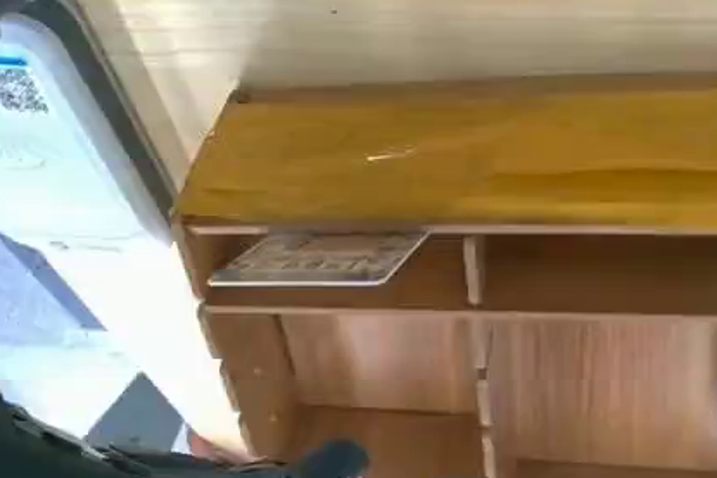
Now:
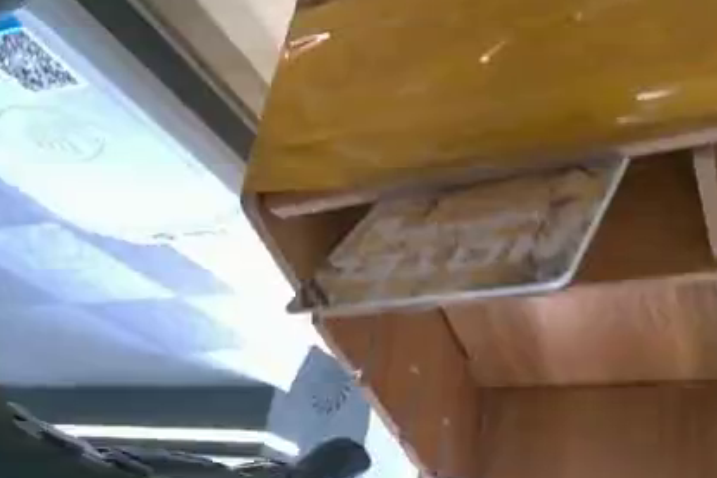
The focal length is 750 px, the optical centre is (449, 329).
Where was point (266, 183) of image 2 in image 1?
[192, 209]
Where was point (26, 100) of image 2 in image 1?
out of view
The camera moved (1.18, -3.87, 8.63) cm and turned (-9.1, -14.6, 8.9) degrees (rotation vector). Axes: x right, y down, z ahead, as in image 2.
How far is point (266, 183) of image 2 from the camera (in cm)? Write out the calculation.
Same point in image 1: (192, 209)
Lens distortion: small
Without the rotation = (192, 209) rotated by (9.1, 14.6, -8.9) degrees = (363, 119)
Parallax in x = 363 − 266 = 97 px
Pixels from centre = 363 − 449 = -86 px
Depth = (focal length × move right − pixels from centre × move ahead) ÷ parallax = (750 × 1.18 − (-86) × 8.63) ÷ 97 = (885 − (-742.18)) ÷ 97 = 1627.18 ÷ 97 = 16.8 cm
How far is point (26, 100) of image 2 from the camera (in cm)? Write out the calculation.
Same point in image 1: out of view, so can't triangulate
Depth by eye ≈ 21.3 cm
